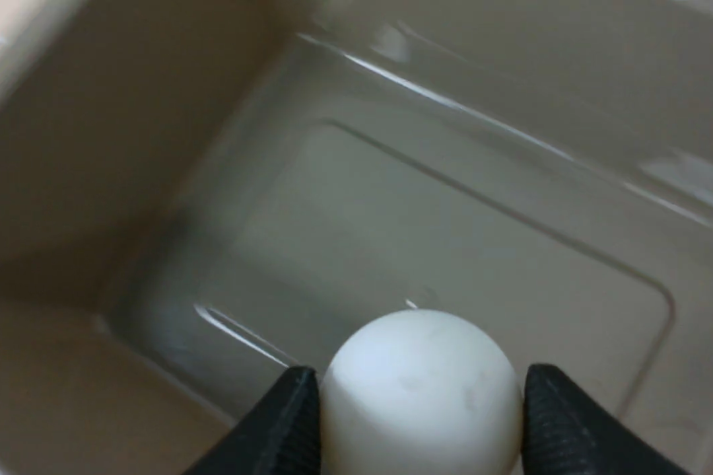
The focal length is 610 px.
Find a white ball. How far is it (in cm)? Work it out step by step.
Position in the image: (421, 392)
Endpoints: (320, 396), (521, 396)
Span in pixels = 521 - 320 = 201 px
Physical span ~ 3.7 cm
Distance = focal length * physical span / span in pixels = 610 * 3.7 / 201 = 11.2 cm
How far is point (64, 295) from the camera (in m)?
0.253
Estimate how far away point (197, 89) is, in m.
0.263
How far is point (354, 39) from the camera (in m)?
0.277
